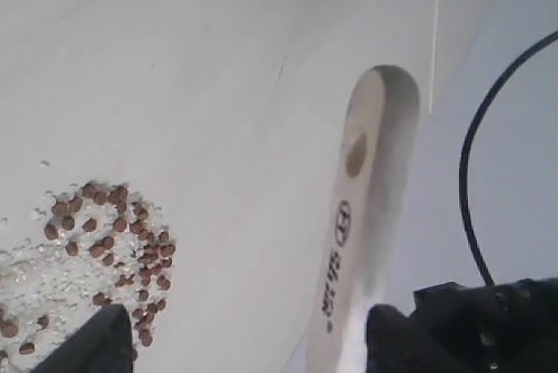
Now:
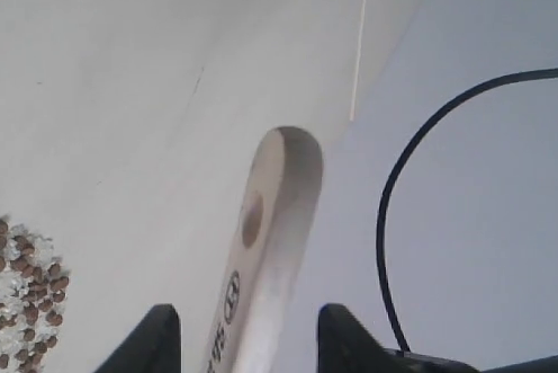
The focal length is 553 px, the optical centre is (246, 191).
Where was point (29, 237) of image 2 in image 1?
[144, 204]
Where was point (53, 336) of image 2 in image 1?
[162, 299]
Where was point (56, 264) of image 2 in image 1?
[165, 232]
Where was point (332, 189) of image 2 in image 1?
[412, 182]
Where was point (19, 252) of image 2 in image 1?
[136, 217]
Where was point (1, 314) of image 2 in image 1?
[122, 273]
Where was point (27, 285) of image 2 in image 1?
[142, 248]
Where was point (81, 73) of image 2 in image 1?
[184, 57]
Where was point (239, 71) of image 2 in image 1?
[319, 59]
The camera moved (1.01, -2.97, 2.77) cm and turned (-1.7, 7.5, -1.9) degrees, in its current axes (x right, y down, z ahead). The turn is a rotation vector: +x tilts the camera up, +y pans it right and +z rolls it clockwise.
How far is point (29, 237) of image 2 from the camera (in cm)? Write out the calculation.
Match in image 1: (144, 204)
Lens distortion: small
Without the rotation = (144, 204) rotated by (1.7, -7.5, 1.9) degrees = (67, 183)
Parallax in y = 183 - 237 = -54 px
Pixels from centre = 183 - 191 = -8 px
Depth = (focal length × move down - pixels from centre × move ahead) / parallax = (553 × (-2.97) - (-8) × 2.77) / (-54) = (-1642.41 - (-22.16)) / (-54) = -1620.25 / (-54) = 30.0 cm
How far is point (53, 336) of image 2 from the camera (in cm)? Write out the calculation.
Match in image 1: (162, 299)
Lens distortion: small
Without the rotation = (162, 299) rotated by (1.7, -7.5, 1.9) degrees = (83, 281)
Parallax in y = 281 - 336 = -55 px
Pixels from centre = 281 - 191 = 90 px
Depth = (focal length × move down - pixels from centre × move ahead) / parallax = (553 × (-2.97) - 90 × 2.77) / (-55) = (-1642.41 - 249.3) / (-55) = -1891.71 / (-55) = 34.4 cm
